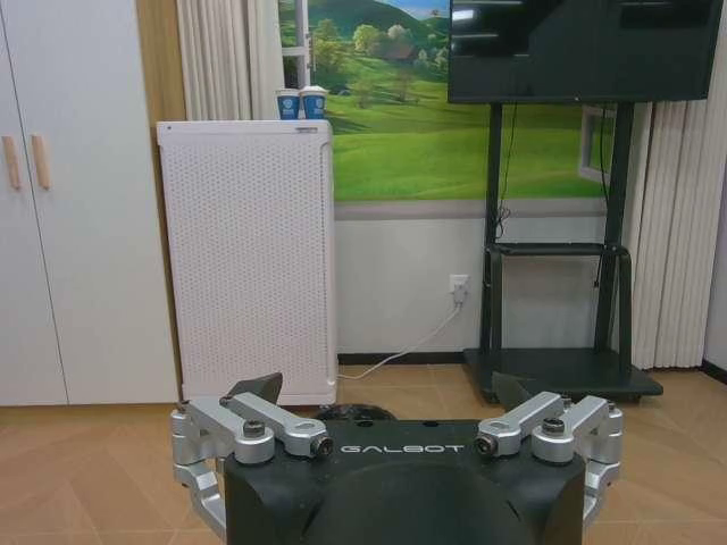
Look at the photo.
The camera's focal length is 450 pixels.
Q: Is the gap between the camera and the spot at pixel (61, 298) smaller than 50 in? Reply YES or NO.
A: NO
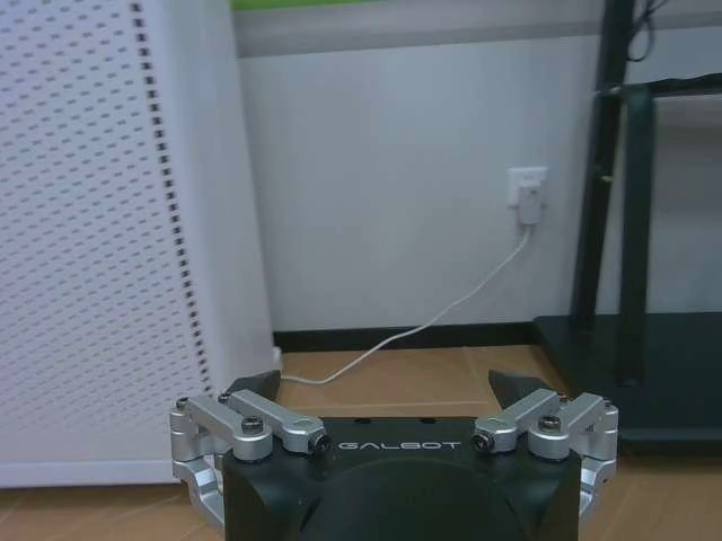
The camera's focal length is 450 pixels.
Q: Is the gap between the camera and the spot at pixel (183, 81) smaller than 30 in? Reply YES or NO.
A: YES
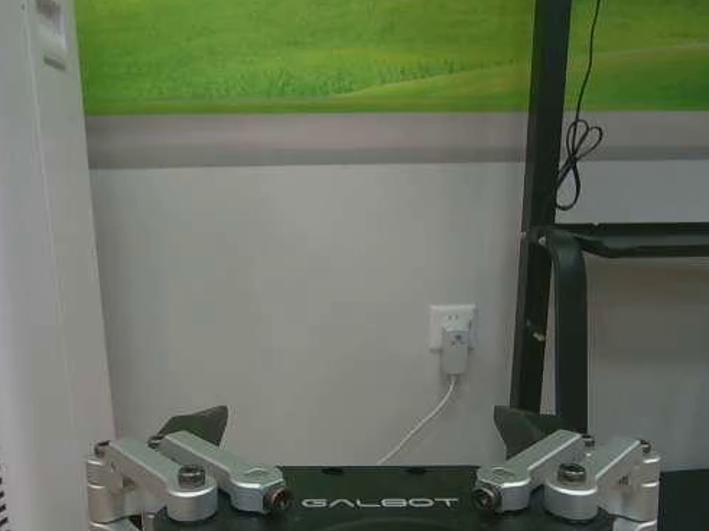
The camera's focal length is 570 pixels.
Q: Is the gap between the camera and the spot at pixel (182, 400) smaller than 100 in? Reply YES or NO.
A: YES
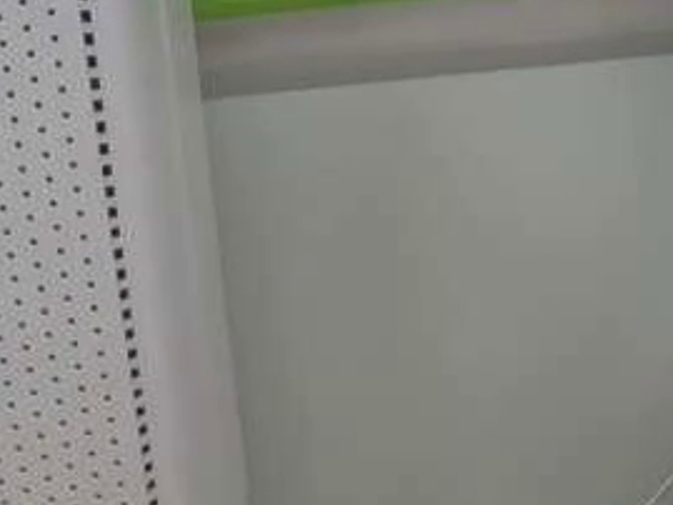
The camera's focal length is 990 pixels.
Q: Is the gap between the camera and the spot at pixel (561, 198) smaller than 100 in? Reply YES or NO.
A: YES
